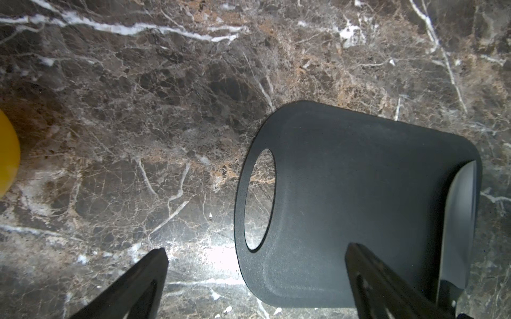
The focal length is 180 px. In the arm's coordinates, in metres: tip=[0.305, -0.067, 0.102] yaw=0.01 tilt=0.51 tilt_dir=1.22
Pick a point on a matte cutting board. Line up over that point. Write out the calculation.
Matte cutting board: pixel (366, 171)
Spot straight below the gripper: (234, 208)
Offset right in the image ≈ 0.155 m
Offset up in the image ≈ 0.032 m
Image right, in the arm's axes = (cos(yaw), sin(yaw)) = (cos(0.01), sin(0.01)) = (1.000, 0.010)
Image up, in the arm's axes = (-sin(yaw), cos(yaw)) = (-0.010, 1.000)
Move = offset right * image right + offset up * image up = 0.155 * (1.000, 0.010) + 0.032 * (-0.010, 1.000) = (0.155, 0.034) m
Goal = tip + move = (0.305, -0.067) + (0.155, 0.034) = (0.460, -0.033) m
Distance to move = sqrt(0.155^2 + 0.034^2) = 0.159 m
Lined up before the move (within 0.02 m)? 0.159 >= 0.02, so no
